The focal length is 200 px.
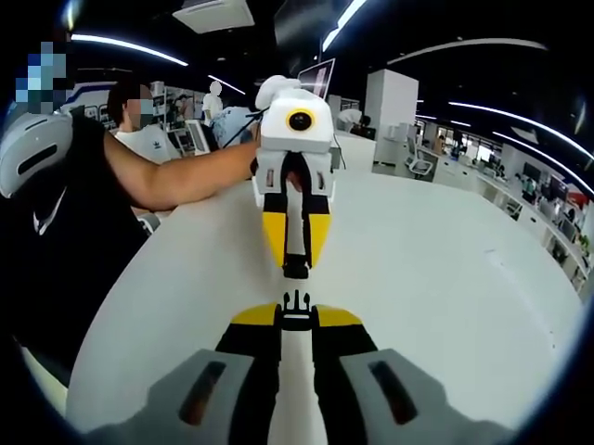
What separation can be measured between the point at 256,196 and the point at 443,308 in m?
0.23

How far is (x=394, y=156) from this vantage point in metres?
4.08

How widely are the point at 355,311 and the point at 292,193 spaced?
0.911 feet

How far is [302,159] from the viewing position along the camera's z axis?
195 millimetres

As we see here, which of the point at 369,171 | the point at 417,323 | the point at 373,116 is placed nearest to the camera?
the point at 417,323

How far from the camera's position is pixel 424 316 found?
0.498ft

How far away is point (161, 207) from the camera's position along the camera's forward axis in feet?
1.03

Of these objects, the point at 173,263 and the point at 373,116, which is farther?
the point at 373,116

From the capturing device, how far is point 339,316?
3.73 inches

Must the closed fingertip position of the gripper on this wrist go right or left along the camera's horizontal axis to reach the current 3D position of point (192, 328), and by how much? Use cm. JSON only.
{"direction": "left", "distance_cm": 9.9}

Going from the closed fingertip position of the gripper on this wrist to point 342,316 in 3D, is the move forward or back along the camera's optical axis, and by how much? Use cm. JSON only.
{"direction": "back", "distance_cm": 3.3}

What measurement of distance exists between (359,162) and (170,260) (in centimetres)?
205.5

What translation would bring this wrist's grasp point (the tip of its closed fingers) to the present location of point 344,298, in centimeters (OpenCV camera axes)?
(3.5, 1.8, 5.0)

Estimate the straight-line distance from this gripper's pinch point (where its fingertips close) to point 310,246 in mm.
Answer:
56

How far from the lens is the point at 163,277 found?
17.5 centimetres

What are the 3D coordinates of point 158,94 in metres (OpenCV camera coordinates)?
(-3.499, -3.275, 3.267)

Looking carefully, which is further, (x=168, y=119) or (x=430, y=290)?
(x=168, y=119)

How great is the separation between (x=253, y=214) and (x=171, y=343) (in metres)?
0.23

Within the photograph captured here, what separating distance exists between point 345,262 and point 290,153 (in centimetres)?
13.7

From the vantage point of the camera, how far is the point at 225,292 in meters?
0.17

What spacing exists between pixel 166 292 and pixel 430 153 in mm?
3463

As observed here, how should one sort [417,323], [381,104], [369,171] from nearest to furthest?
[417,323], [369,171], [381,104]

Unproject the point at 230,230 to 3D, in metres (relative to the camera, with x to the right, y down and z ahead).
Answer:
(-0.092, 0.010, 0.266)

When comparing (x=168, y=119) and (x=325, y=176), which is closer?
(x=325, y=176)

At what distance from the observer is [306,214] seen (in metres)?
0.18

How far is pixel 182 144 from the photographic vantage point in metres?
4.06

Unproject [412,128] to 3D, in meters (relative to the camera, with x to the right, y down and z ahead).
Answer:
(2.234, -1.822, 3.003)
